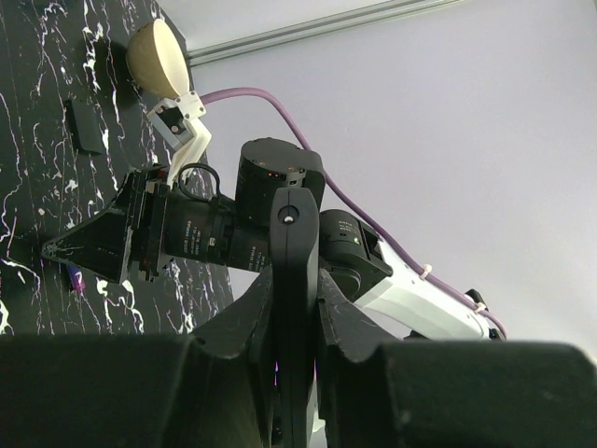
What is the distance between the camera and pixel (304, 150), in centimeters?
29.9 cm
Compute the depth of pixel (554, 87) in camera coordinates. (Unit: centimeters)
82.0 cm
Give the depth of pixel (205, 121) relative to the camera. (Unit: centimeters)
90.6 cm
What's the z-distance of pixel (578, 182) from the camera, in centimeters?
80.8 cm
What's the z-distance of pixel (411, 52) from the camera, in centimeters?
85.9 cm
Need depth of pixel (191, 138) from the camera. (Unit: centimeters)
30.2 cm
Distance of pixel (555, 267) from the lens, in centimeters?
81.5 cm
For the log: distance between pixel (578, 182) and pixel (555, 267), in centimeters?
19.8 cm
